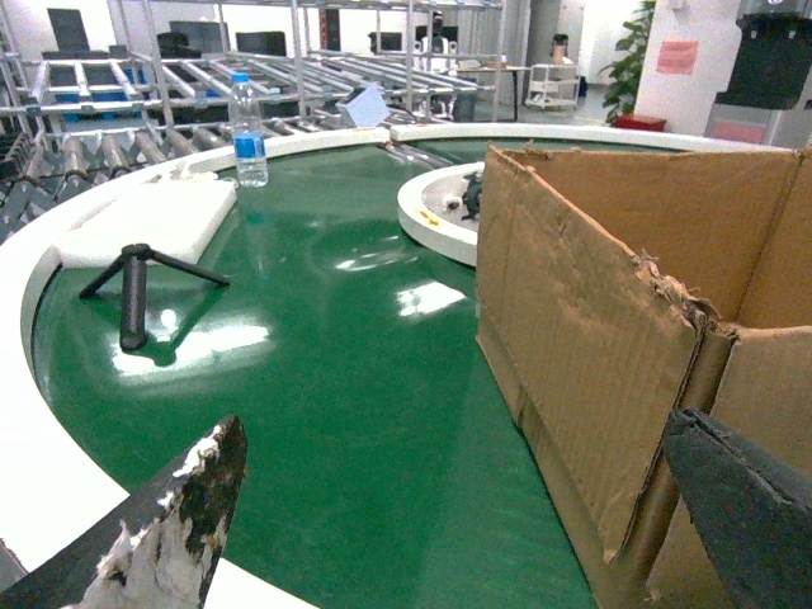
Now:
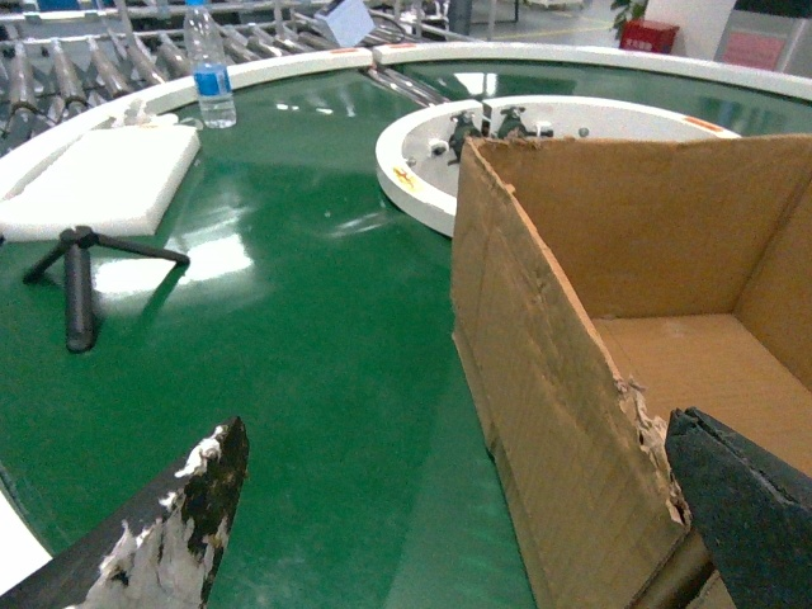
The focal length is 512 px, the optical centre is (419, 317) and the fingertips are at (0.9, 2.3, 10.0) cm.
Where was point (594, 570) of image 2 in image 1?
[626, 440]
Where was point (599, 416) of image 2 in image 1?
[620, 298]
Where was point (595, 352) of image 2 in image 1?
[613, 247]
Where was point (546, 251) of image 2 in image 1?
[566, 200]
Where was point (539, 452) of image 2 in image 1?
[568, 375]
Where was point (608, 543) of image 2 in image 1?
[635, 404]
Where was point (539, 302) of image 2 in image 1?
[562, 244]
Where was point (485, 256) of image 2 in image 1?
[509, 236]
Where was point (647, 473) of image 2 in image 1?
[663, 313]
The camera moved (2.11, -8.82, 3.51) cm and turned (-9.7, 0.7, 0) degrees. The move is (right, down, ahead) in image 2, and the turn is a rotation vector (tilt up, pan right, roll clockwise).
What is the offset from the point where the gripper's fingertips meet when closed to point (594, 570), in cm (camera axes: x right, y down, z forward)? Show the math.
In image 1: (626, 440)
Lens distortion: small
Without the rotation = (626, 440) rotated by (9.7, -0.7, 0) degrees = (614, 351)
Disparity in y = 351 - 570 = -219 px
Pixels from centre = 351 - 317 = 34 px
Depth = (focal length * move down - pixels from centre * move ahead) / disparity = (512 * (-8.82) - 34 * 3.51) / (-219) = (-4515.84 - 119.34) / (-219) = -4635.18 / (-219) = 21.2 cm
Right of the camera = (x - centre x) * depth / focal length = (594 - 419) * 21.2 / 512 = 7.2 cm
Down from the camera = (y - centre y) * depth / focal length = (570 - 317) * 21.2 / 512 = 10.5 cm
Offset = (right, down, depth) - fingertips = (7.2, 10.5, 21.2) - (0.9, 2.3, 10.0) = (6.3, 8.2, 11.2) cm
If I closed now, would that point be between the fingertips? no
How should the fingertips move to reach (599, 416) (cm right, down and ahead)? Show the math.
In image 1: (620, 298)
Lens distortion: small
Without the rotation = (620, 298) rotated by (9.7, -0.7, 0) degrees = (617, 210)
Disparity in y = 210 - 416 = -206 px
Pixels from centre = 210 - 317 = -107 px
Depth = (focal length * move down - pixels from centre * move ahead) / disparity = (512 * (-8.82) - (-107) * 3.51) / (-206) = (-4515.84 - (-375.57)) / (-206) = -4140.27 / (-206) = 20.1 cm
Right of the camera = (x - centre x) * depth / focal length = (599 - 419) * 20.1 / 512 = 7.1 cm
Down from the camera = (y - centre y) * depth / focal length = (416 - 317) * 20.1 / 512 = 3.9 cm
Offset = (right, down, depth) - fingertips = (7.1, 3.9, 20.1) - (0.9, 2.3, 10.0) = (6.2, 1.6, 10.1) cm
If I closed now, would that point be between the fingertips? no
